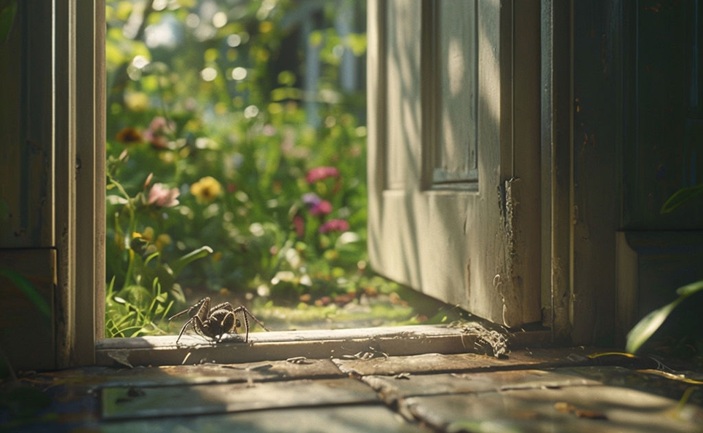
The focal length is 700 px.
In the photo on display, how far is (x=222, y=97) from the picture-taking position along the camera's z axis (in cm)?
428

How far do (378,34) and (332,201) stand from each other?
3.59 feet

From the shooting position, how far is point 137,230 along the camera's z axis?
8.33 ft

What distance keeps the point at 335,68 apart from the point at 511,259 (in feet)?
17.2

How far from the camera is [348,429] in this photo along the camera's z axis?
1.14 m

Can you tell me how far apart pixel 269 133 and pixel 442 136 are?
7.16 ft

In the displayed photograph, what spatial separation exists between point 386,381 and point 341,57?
6007 mm

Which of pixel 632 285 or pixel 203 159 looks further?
pixel 203 159

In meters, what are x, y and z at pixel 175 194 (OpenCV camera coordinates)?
(-0.61, -0.08, 2.44)

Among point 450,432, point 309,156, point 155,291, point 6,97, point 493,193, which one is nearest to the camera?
point 450,432

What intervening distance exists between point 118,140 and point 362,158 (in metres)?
1.44

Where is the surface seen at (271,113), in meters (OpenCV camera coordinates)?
(-0.50, -0.64, 4.37)

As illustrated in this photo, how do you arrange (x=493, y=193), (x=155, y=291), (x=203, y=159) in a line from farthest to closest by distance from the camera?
(x=203, y=159)
(x=155, y=291)
(x=493, y=193)

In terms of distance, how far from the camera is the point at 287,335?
69.2 inches

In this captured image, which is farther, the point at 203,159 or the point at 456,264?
the point at 203,159

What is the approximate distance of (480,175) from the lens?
1.91m

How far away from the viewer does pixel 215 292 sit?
2754mm

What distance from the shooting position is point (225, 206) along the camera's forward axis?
3242 millimetres

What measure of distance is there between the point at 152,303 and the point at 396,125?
3.79 feet

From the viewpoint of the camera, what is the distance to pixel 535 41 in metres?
1.80

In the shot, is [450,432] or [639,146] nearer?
[450,432]

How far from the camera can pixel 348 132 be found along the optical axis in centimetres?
422

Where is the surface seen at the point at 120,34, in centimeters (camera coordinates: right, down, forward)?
(-112, -88, 339)
